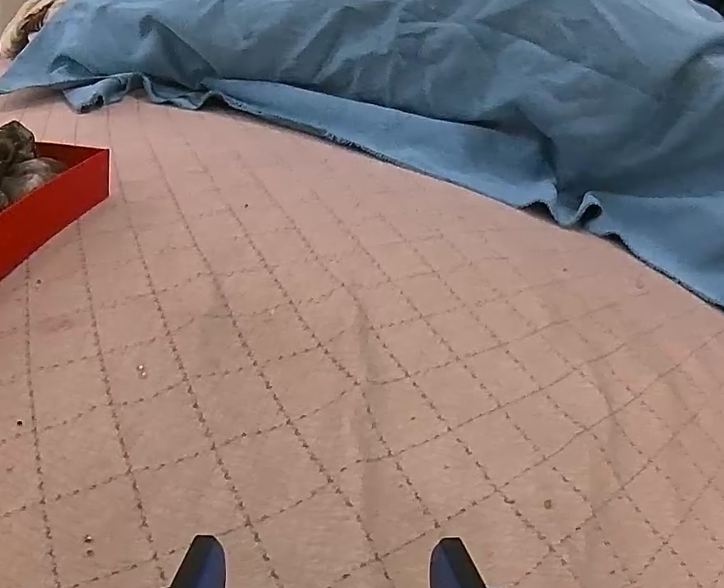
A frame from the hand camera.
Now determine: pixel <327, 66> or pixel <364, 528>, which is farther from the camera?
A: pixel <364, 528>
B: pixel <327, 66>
B

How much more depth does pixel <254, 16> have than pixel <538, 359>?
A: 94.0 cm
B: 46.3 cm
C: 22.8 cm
C

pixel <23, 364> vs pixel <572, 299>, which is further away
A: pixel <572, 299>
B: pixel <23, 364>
A

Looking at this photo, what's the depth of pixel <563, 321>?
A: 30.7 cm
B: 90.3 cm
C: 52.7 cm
A

